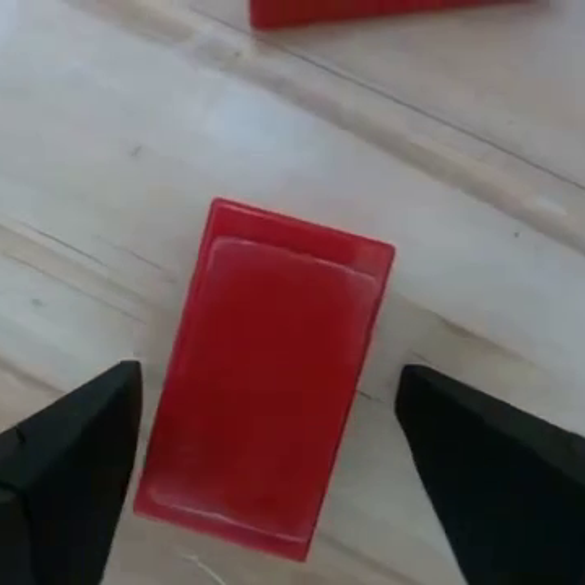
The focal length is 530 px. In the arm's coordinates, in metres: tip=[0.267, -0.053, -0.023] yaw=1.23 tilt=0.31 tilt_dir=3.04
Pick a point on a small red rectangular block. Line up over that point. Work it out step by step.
Small red rectangular block: pixel (264, 377)
Where the gripper would land: (275, 386)
Offset right in the image: about -0.002 m
Offset up in the image: about 0.007 m
Image right, in the arm's axes = (cos(yaw), sin(yaw)) = (cos(1.23), sin(1.23)) = (0.334, 0.942)
Image up, in the arm's axes = (-sin(yaw), cos(yaw)) = (-0.942, 0.334)
Move = offset right * image right + offset up * image up = -0.002 * (0.334, 0.942) + 0.007 * (-0.942, 0.334) = (-0.007, 0.000) m
Goal = tip + move = (0.267, -0.053) + (-0.007, 0.000) = (0.260, -0.053) m
Distance to move = sqrt((-0.007)^2 + 0.000^2) = 0.007 m
Lined up before moving (within 0.02 m)? 0.007 < 0.02, so yes
